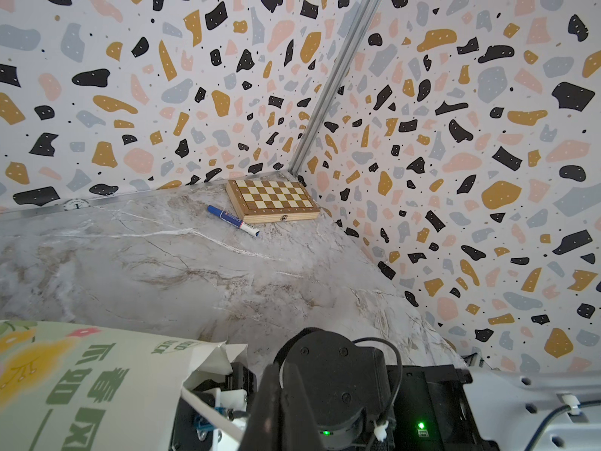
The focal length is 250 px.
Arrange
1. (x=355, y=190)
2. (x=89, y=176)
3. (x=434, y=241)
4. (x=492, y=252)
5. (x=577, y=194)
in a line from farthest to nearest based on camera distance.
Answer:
1. (x=355, y=190)
2. (x=434, y=241)
3. (x=492, y=252)
4. (x=577, y=194)
5. (x=89, y=176)

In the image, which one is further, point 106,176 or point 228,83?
point 228,83

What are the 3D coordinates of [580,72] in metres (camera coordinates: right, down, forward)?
(0.500, -0.257, 0.498)

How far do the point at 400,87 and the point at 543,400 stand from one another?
2.136 feet

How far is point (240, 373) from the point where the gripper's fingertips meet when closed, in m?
0.168

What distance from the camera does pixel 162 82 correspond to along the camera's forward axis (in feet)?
1.459

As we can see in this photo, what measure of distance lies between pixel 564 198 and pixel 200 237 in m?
0.747

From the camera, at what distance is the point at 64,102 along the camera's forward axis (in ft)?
1.201

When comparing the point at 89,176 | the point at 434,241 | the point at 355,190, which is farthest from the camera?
the point at 355,190

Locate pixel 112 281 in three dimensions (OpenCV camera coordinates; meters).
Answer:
(-0.304, 0.085, 0.386)

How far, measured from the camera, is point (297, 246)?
63.3 centimetres

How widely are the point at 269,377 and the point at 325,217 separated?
69.7cm

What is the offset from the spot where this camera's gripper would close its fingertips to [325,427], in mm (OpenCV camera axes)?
(20, 56, 51)

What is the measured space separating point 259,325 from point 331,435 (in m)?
0.327

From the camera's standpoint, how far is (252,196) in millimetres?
636

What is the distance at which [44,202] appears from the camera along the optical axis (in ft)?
1.414

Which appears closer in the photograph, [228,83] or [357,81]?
[228,83]

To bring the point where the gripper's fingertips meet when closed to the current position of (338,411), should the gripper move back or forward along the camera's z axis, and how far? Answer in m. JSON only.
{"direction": "forward", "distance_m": 0.056}

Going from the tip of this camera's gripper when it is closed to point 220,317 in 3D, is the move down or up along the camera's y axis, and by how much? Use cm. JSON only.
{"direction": "down", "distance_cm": 9.7}

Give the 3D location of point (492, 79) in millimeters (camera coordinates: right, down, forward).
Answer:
(398, -283, 566)

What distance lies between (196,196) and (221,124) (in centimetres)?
16.9

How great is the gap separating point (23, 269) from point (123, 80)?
0.308 meters

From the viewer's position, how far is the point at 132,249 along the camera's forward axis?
43.4 centimetres

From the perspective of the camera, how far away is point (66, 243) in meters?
0.390

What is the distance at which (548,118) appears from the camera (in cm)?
53.3

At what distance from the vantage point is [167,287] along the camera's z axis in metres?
0.419
